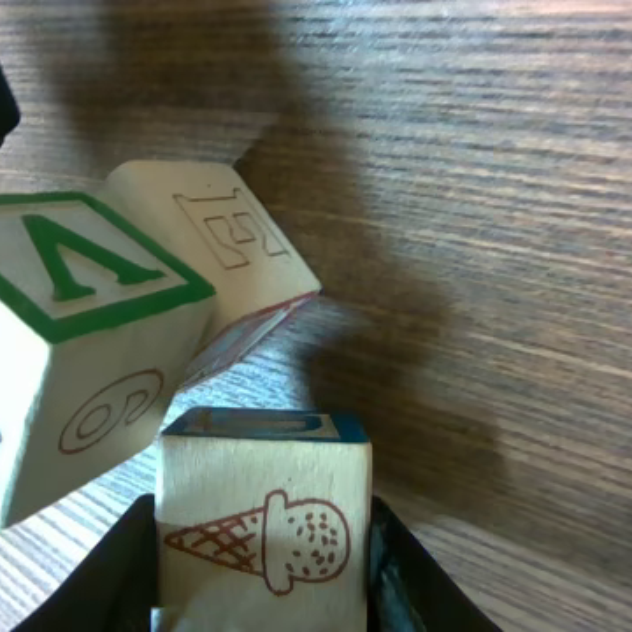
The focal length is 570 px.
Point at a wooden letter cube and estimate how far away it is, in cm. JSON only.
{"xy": [48, 313], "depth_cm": 6.1}
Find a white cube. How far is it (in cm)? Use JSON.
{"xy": [188, 201], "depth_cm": 9.1}
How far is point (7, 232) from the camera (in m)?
0.068
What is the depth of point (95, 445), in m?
0.075
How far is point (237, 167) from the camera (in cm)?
11.0
